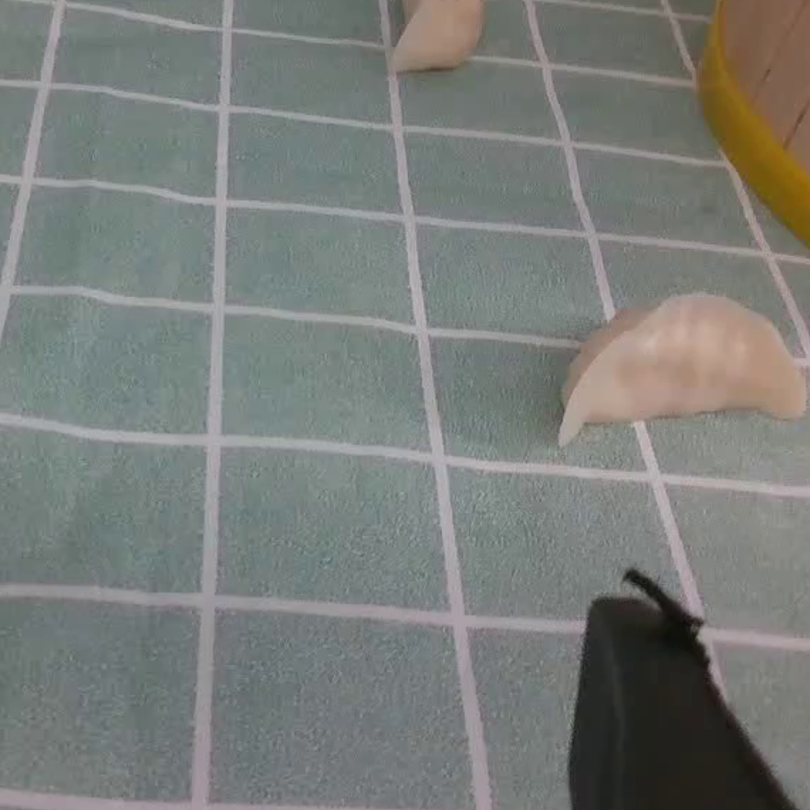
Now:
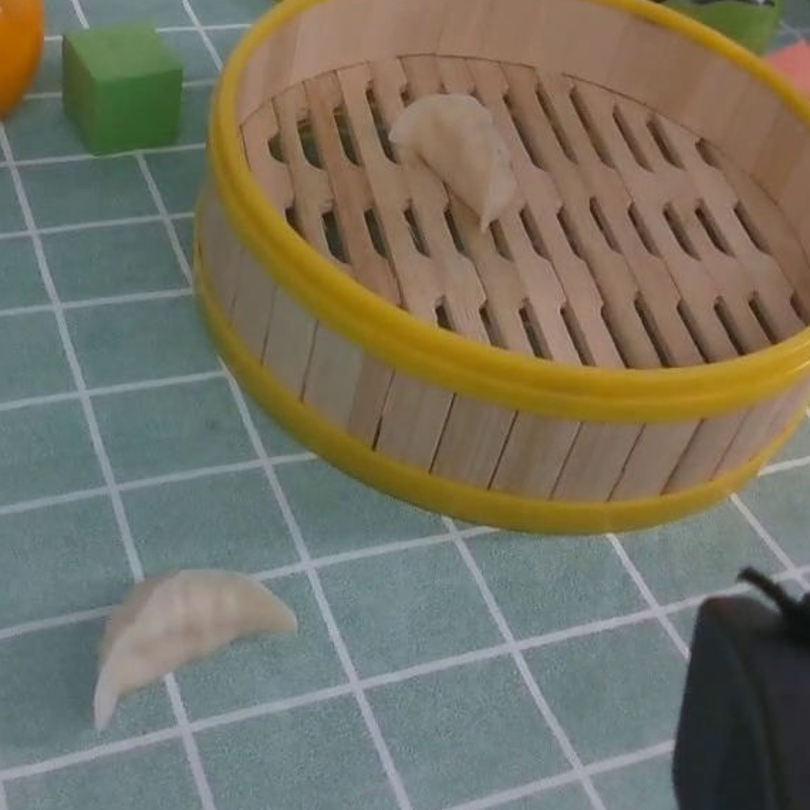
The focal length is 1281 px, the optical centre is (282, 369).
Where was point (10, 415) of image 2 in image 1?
[487, 145]
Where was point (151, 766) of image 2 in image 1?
[613, 501]
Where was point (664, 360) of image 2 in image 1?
out of view
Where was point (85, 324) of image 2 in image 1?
[574, 87]
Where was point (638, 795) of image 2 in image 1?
out of view
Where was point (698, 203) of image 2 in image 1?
out of view
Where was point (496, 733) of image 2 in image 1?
out of view
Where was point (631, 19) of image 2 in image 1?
out of view
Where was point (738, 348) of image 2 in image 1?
out of view
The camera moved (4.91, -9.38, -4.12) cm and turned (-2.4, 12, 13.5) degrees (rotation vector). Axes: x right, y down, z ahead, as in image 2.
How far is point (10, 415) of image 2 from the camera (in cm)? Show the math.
Same point in image 1: (487, 145)
Lens distortion: small
Without the rotation = (487, 145) rotated by (2.4, -12, -13.5) degrees = (156, 81)
Disparity in y = 81 - 415 = -334 px
Pixels from centre = 81 - 369 = -288 px
Depth = (focal length · move down - pixels from centre · move ahead) / disparity = (1281 · (-9.38) - (-288) · (-4.12)) / (-334) = (-12015.78 - 1186.56) / (-334) = -13202.34 / (-334) = 39.5 cm
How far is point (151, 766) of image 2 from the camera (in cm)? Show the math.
Same point in image 1: (613, 501)
Lens distortion: small
Without the rotation = (613, 501) rotated by (2.4, -12, -13.5) degrees = (354, 397)
Disparity in y = 397 - 766 = -369 px
Pixels from centre = 397 - 369 = 28 px
Depth = (focal length · move down - pixels from centre · move ahead) / disparity = (1281 · (-9.38) - 28 · (-4.12)) / (-369) = (-12015.78 - (-115.36)) / (-369) = -11900.42 / (-369) = 32.3 cm
